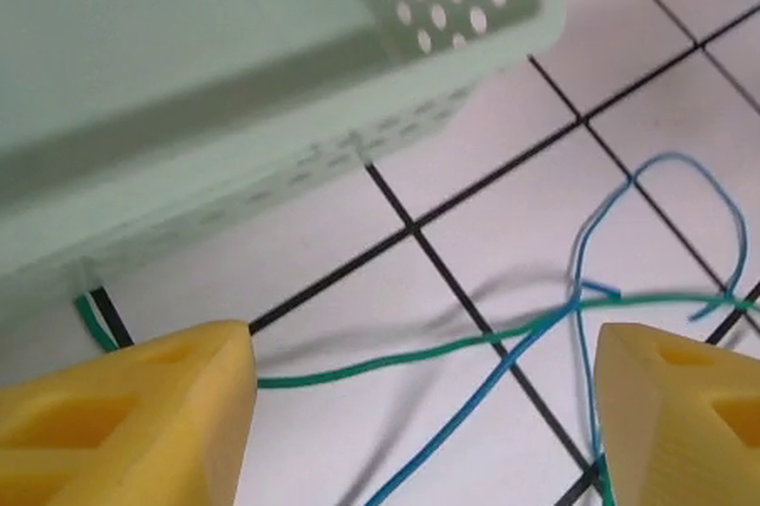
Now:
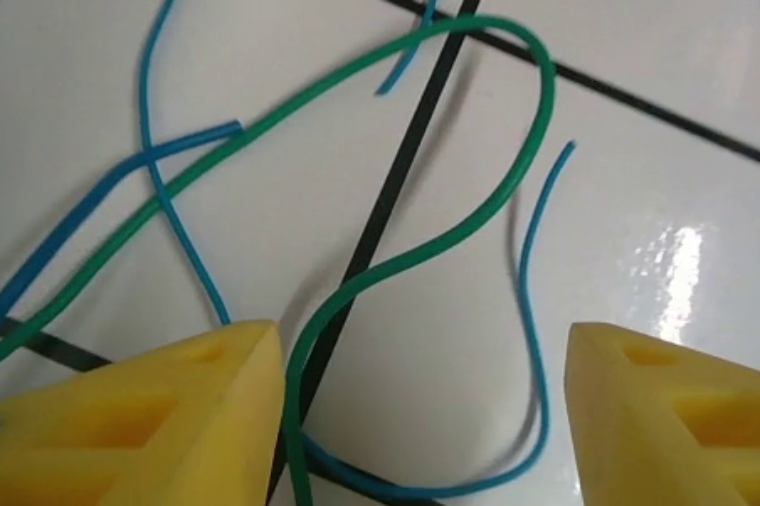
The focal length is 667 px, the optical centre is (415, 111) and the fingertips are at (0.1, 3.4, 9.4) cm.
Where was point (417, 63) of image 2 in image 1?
[714, 315]
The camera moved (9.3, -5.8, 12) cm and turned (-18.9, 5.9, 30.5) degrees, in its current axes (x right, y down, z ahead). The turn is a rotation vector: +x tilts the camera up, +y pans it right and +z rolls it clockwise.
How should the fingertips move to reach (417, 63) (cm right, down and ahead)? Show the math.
Same point in image 1: (714, 315)
Lens distortion: small
Corrected for the turn = (714, 315) rotated by (18.9, -5.9, -30.5) degrees = (638, -57)
Disparity in x = 638 - 417 = 221 px
Pixels from centre = 638 - 415 = 223 px
Depth = (focal length · move right - pixels from centre · move ahead) / disparity = (667 · 9.3 - 223 · 12) / 221 = (6203.1 - 2676) / 221 = 3527.1 / 221 = 16.0 cm
Right of the camera = (x - centre x) · depth / focal length = (417 - 415) · 16.0 / 667 = 0.0 cm
Down from the camera = (y - centre y) · depth / focal length = (63 - 111) · 16.0 / 667 = -1.2 cm
Offset = (right, down, depth) - fingertips = (0.0, -1.2, 16.0) - (0.1, 3.4, 9.4) = (-0.1, -4.6, 6.6) cm
Between the fingers? no
